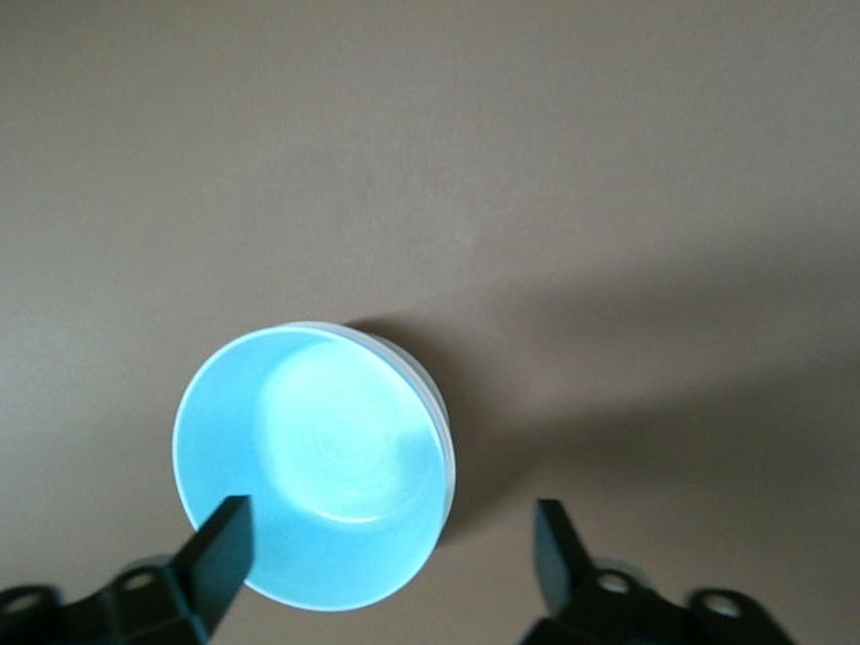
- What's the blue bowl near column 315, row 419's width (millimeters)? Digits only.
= 120
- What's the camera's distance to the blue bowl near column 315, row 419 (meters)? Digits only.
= 0.256
